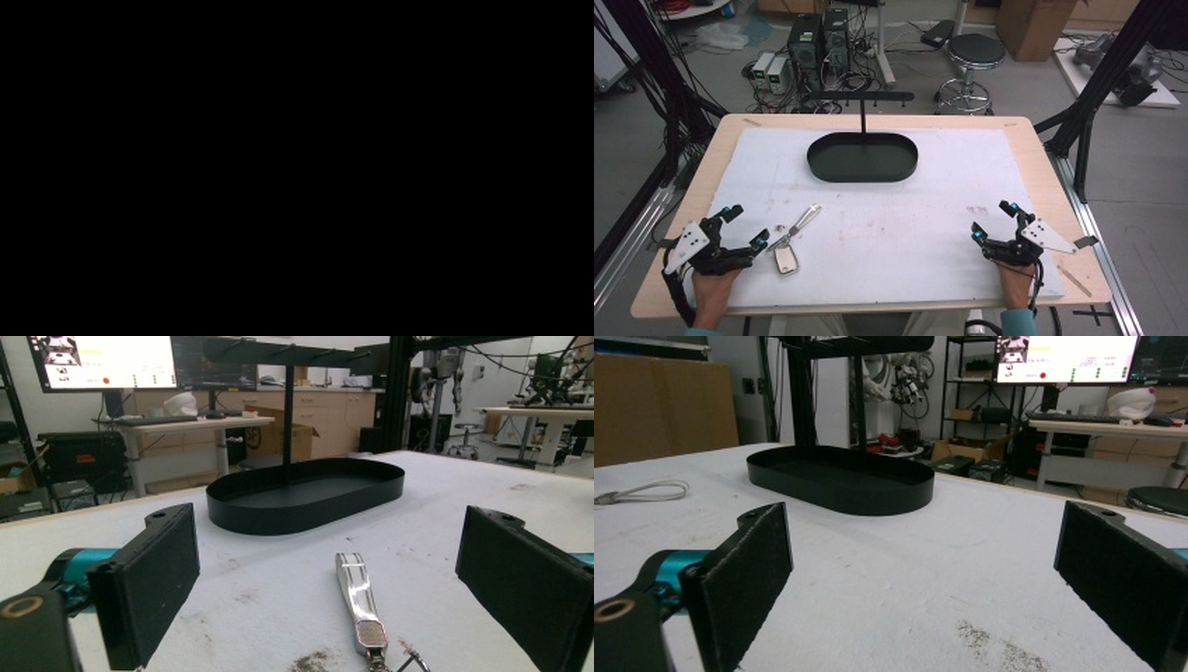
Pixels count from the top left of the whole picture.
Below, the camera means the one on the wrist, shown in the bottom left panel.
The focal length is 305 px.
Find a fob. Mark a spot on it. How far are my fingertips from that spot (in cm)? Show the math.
Where the fingertips would meet: pixel (322, 524), depth: about 11.4 cm
Fob: pixel (361, 602), depth: about 19.2 cm
Ahead = object depth - fingertip depth = 19.2 - 11.4 = 7.8 cm
Right of the fingertips: about 3.1 cm
Down from the fingertips: about 5.5 cm
Distance = sqrt(ahead^2 + right^2 + down^2) = sqrt(7.8^2 + 3.1^2 + 5.5^2) = 10.0 cm
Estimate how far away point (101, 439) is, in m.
2.30
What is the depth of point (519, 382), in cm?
404.3
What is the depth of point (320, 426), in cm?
308.9
